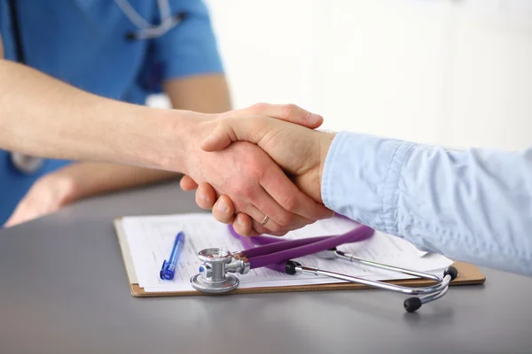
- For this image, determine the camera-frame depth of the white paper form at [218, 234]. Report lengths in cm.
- 105.8 cm
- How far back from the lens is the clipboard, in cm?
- 90.0 cm
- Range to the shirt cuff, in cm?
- 88.3 cm
